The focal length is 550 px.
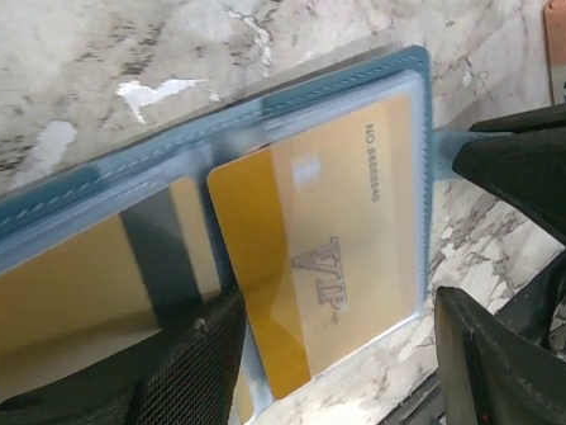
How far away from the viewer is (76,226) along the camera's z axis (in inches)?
4.52

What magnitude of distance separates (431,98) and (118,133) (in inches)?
4.02

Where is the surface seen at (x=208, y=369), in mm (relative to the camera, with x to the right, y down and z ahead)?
(-15, 32, 113)

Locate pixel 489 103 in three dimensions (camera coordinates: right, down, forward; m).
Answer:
(0.087, -0.046, 0.223)

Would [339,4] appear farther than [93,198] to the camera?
Yes

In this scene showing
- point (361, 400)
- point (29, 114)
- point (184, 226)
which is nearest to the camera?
point (29, 114)

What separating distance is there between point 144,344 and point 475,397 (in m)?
0.061

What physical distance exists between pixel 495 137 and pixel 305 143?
7.9 centimetres

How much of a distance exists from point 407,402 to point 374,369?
48 mm

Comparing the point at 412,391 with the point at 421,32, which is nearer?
the point at 421,32

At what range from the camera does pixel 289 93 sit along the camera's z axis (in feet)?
0.473

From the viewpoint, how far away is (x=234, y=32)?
5.19 inches

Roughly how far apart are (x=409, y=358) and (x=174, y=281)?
15.4 centimetres

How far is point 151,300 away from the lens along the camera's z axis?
13.1 centimetres

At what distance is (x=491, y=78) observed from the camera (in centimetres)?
21.7

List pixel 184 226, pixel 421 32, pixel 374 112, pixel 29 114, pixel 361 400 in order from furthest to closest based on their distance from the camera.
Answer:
pixel 361 400 > pixel 421 32 > pixel 374 112 > pixel 184 226 > pixel 29 114

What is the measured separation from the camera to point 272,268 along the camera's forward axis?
0.153 metres

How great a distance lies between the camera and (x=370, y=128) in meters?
0.157

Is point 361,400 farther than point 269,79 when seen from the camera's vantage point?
Yes

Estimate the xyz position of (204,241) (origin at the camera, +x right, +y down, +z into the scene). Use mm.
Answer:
(-18, 7, 137)

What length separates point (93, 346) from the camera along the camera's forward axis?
0.412ft

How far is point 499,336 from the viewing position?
9.8 centimetres

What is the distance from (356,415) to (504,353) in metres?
0.159
